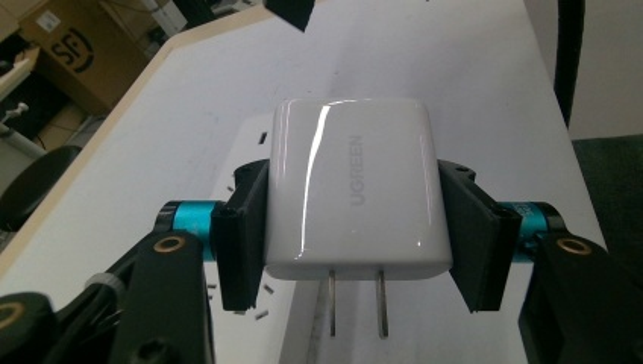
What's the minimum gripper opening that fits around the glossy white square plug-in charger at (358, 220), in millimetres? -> around 48 mm
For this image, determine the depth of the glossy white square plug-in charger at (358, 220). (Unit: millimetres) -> around 89 mm
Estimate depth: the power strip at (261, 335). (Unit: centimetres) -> around 16 cm
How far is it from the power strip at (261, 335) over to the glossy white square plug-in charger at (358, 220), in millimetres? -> around 104 mm
